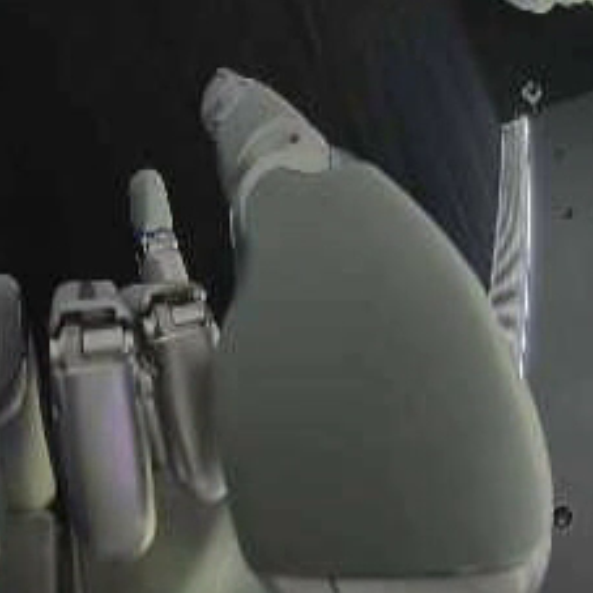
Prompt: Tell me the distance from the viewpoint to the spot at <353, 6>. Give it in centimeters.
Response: 103 cm

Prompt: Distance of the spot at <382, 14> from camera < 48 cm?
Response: no

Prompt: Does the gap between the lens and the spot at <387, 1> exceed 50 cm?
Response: yes

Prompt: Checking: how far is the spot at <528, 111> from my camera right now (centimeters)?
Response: 237 cm

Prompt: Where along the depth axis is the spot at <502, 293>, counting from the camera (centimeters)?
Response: 165 cm

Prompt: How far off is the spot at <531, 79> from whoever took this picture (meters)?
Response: 2.27 m

